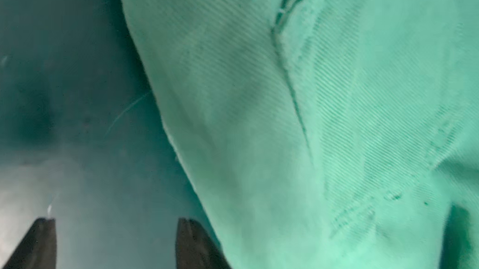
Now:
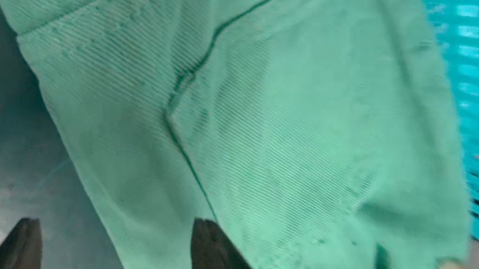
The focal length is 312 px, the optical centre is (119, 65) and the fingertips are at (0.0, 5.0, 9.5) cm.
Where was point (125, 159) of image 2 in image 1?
[221, 82]
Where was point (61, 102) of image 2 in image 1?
[156, 19]
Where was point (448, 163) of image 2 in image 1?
out of view
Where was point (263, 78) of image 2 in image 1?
[362, 11]
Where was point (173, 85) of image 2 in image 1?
[280, 3]
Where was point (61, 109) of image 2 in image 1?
[154, 27]
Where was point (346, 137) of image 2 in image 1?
[437, 86]
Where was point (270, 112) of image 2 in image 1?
[363, 50]
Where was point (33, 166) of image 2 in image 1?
[108, 101]
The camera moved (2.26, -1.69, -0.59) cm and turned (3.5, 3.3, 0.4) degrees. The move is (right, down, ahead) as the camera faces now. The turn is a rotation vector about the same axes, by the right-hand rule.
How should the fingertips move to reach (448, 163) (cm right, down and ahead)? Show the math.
Same point in image 1: out of view, so can't triangulate
Depth ≈ 14.9 cm
Right of the camera ≈ 15.8 cm
Down from the camera ≈ 4.4 cm
Offset = (right, down, depth) − fingertips = (15.8, 4.4, 14.9) − (0.0, 5.0, 9.5) = (15.8, -0.6, 5.4) cm
Would closing now pinch that exact spot? no
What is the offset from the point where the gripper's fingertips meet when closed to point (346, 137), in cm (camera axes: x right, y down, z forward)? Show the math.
Same point in image 1: (437, 86)
Lens distortion: small
Corrected for the turn = (437, 86) rotated by (-3.5, -3.3, -0.4) degrees = (404, 102)
Disparity in x = 404 − 346 = 58 px
Pixels from centre = 404 − 119 = 285 px
Depth = (focal length × move right − pixels from centre × move ahead) / disparity = (312 × 2.26 − 285 × (-0.59)) / 58 = (705.12 − (-168.15)) / 58 = 873.27 / 58 = 15.1 cm
Right of the camera ≈ 11.0 cm
Down from the camera ≈ 3.3 cm
Offset = (right, down, depth) − fingertips = (11.0, 3.3, 15.1) − (0.0, 5.0, 9.5) = (11.0, -1.7, 5.6) cm
Would closing now pinch that exact spot? no
